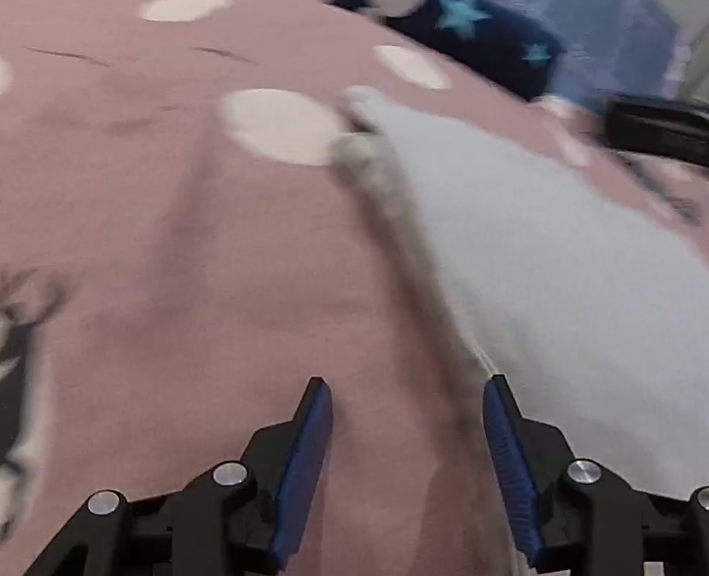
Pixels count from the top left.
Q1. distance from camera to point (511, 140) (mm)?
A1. 318 mm

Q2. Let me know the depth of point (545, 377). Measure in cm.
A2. 14.9 cm

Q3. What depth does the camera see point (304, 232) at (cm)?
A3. 16.2 cm

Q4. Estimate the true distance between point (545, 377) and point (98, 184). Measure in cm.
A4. 17.7 cm

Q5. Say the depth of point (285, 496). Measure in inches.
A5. 2.9 in

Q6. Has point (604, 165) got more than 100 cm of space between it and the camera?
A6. No

